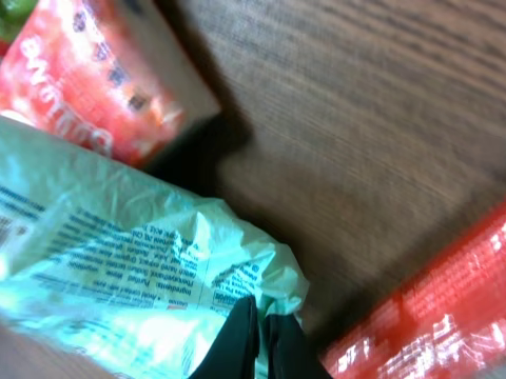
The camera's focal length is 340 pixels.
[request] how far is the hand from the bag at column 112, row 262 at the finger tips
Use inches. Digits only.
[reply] 1.7
